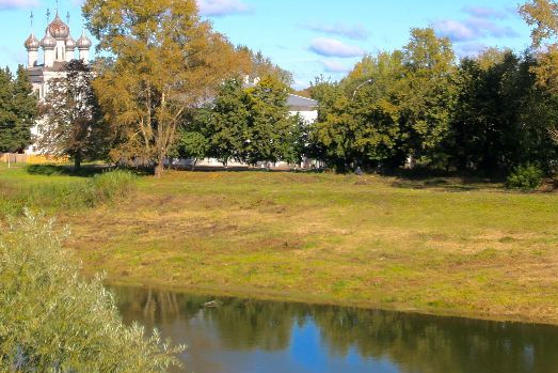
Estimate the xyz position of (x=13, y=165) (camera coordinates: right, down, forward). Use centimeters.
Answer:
(-1992, -155, 7155)

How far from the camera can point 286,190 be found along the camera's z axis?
50.1 m

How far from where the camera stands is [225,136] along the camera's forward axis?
6386 centimetres

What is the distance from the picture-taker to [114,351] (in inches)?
609

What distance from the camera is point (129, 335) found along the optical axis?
15937 millimetres

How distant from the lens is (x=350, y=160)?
204 ft

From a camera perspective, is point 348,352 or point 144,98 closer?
point 348,352

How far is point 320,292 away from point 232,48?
25482mm

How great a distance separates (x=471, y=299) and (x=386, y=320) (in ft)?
10.1

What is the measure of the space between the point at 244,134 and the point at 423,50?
1297 centimetres

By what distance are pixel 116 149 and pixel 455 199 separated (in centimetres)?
2124

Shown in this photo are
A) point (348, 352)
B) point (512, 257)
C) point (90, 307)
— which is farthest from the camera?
point (512, 257)

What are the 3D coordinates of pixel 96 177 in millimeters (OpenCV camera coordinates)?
(-9928, -448, 52338)

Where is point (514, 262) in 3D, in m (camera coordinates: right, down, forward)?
(8.02, 2.55, 34.53)

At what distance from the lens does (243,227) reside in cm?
4417

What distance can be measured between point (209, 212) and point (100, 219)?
5.40 meters

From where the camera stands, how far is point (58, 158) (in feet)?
217

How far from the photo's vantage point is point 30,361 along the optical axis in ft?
49.6

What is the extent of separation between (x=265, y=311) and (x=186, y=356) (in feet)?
21.4

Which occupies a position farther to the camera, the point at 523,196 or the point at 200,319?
the point at 523,196

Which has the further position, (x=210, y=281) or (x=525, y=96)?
(x=525, y=96)

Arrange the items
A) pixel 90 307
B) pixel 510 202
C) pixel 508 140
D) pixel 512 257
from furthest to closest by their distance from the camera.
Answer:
pixel 508 140 → pixel 510 202 → pixel 512 257 → pixel 90 307

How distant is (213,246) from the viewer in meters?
41.5
